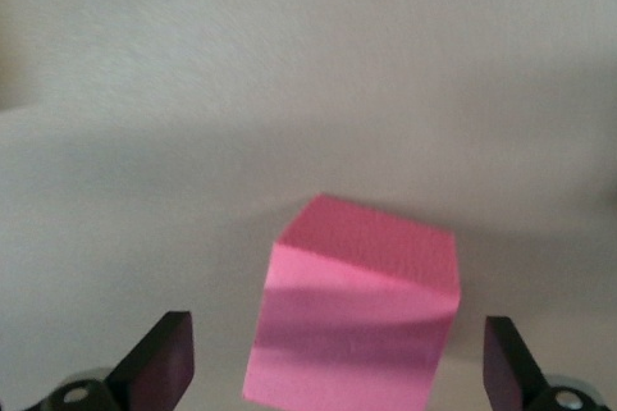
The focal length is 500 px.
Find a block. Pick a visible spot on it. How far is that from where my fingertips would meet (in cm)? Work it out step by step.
Where the fingertips would meet: pixel (338, 341), depth: about 16.4 cm
Block: pixel (361, 288), depth: about 14.8 cm
Forward = object depth - fingertip depth = 14.8 - 16.4 = -1.6 cm
Right of the fingertips: about 0.8 cm
Down from the fingertips: about -2.2 cm
Total distance = sqrt(forward^2 + right^2 + down^2) = sqrt((-1.6)^2 + 0.8^2 + (-2.2)^2) = 2.8 cm
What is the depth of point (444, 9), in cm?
19.2
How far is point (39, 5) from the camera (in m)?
0.214
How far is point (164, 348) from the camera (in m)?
0.130
